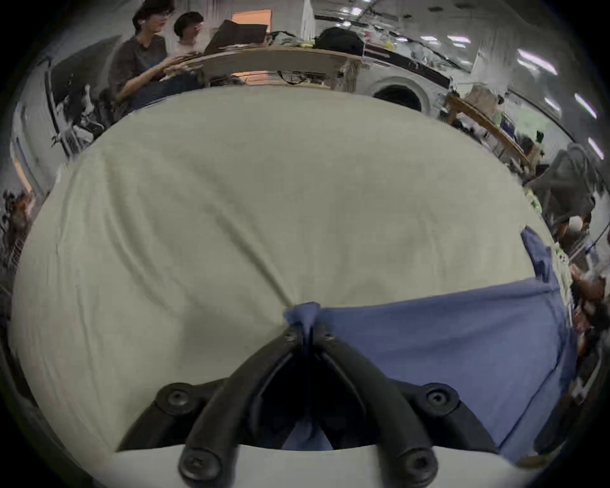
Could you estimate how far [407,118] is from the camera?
41.5 cm

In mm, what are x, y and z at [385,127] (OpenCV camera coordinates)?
(161, -235, 293)

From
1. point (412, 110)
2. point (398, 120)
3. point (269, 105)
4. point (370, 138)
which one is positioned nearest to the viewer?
point (370, 138)

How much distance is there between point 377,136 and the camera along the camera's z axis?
0.26 meters

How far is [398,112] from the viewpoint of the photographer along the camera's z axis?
0.45 m

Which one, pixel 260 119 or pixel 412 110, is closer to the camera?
pixel 260 119

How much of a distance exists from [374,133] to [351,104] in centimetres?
23.4

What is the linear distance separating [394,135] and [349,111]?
0.13 metres

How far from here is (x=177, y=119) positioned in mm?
260

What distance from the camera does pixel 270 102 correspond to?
0.32 metres

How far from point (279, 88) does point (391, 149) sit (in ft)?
1.62

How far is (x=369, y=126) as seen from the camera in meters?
0.28

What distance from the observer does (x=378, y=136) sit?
0.26 meters

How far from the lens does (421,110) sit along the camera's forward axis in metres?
0.77

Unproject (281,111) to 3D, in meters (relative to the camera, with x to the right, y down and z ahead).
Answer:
(-0.045, -0.251, 0.280)

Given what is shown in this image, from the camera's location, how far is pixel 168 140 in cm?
20.1

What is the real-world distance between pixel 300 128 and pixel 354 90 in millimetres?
919

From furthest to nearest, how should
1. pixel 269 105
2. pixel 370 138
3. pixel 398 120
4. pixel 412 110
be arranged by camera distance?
1. pixel 412 110
2. pixel 398 120
3. pixel 269 105
4. pixel 370 138

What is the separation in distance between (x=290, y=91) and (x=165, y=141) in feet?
1.36

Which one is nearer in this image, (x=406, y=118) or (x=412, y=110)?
(x=406, y=118)

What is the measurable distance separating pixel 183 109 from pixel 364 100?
0.57 m

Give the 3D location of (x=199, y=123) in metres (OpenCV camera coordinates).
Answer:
(-0.187, -0.213, 0.237)

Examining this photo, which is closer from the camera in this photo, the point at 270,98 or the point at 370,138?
the point at 370,138
